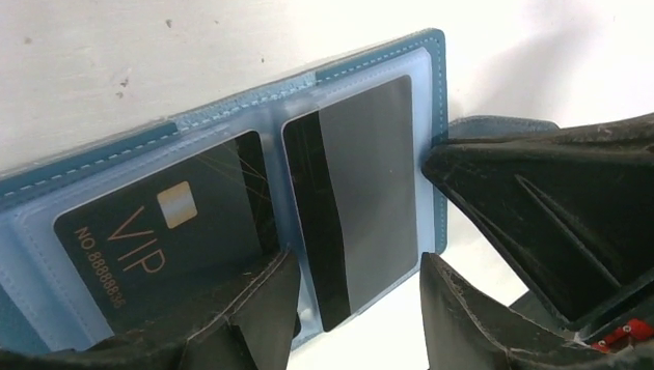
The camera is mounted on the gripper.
pixel (445, 302) depth (from camera): 93 millimetres
range to pixel (36, 6): 96 millimetres
distance from camera to the black VIP card at (162, 229): 123 millimetres
